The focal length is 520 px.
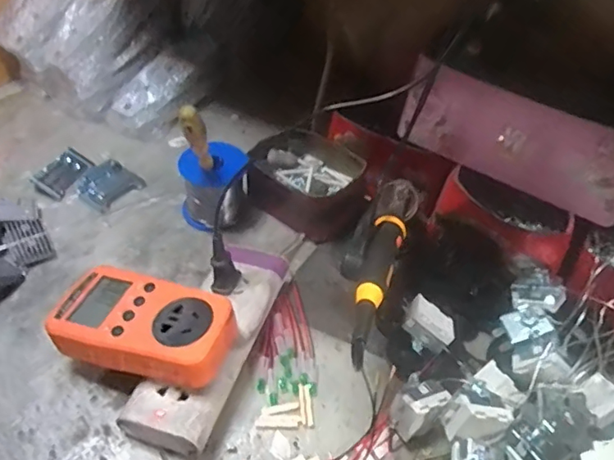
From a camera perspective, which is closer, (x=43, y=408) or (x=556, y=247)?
(x=43, y=408)

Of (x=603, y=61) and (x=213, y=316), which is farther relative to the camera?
(x=603, y=61)

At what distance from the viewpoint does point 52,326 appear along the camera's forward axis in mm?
376

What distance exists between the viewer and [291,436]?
0.390 meters

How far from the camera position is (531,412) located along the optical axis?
1.257ft

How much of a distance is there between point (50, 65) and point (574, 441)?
2.088ft

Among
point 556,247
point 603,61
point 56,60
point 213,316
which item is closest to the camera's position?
point 213,316

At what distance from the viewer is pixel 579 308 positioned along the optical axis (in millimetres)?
414

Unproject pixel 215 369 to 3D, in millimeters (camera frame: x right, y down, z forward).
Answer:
(-63, 95, 371)

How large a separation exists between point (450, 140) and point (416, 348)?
19.0 centimetres

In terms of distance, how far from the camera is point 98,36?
59.4 centimetres

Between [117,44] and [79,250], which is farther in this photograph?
[117,44]

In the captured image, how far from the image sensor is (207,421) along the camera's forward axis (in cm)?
36.3

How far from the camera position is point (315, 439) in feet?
1.280

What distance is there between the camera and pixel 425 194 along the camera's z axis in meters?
0.536

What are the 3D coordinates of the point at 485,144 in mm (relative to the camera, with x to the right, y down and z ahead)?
(158, -77, 458)

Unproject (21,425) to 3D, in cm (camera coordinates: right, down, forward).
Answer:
(-19.8, 13.4, 37.9)

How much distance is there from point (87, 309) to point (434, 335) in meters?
0.265

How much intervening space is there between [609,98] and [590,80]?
3.42 inches

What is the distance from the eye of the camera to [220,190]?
1.665 feet

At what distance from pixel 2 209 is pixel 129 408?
243mm

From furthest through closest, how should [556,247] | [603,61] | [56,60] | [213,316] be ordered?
[56,60] → [603,61] → [556,247] → [213,316]

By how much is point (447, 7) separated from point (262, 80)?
0.875ft
